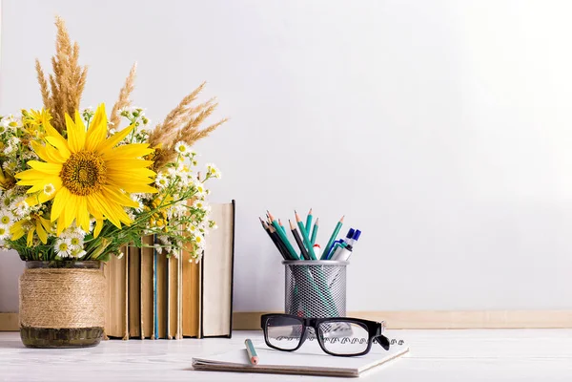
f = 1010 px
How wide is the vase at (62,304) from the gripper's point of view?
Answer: 0.12 m wide.
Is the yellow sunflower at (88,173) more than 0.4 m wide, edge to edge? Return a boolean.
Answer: False
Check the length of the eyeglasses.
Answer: 0.15 m end to end.
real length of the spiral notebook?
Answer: 0.23 m end to end.
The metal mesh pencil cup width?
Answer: My estimate is 0.08 m.
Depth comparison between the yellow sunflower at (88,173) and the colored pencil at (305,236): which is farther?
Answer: The colored pencil is more distant.
